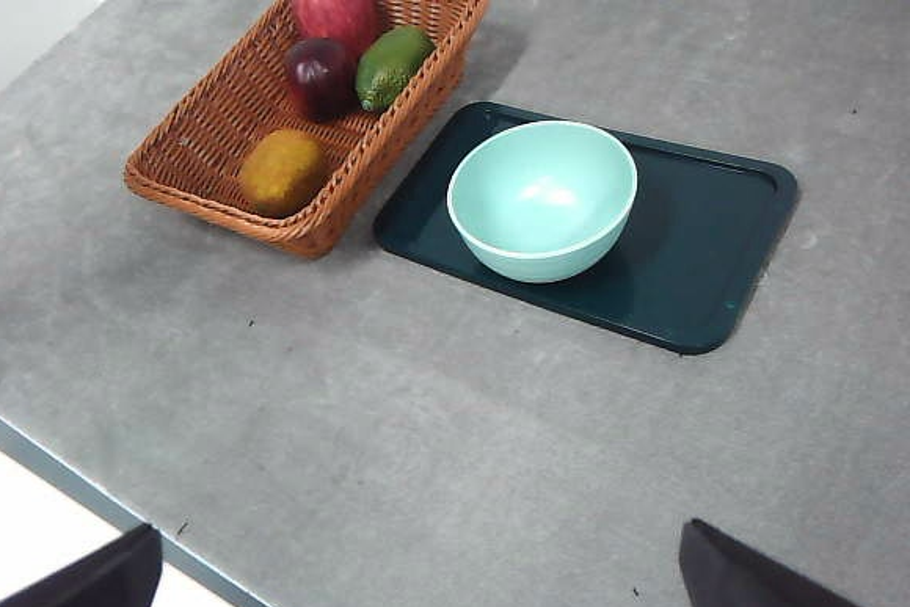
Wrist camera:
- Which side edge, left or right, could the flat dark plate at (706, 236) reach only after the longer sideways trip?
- Left.
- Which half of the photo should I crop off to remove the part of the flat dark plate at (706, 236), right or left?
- Right.
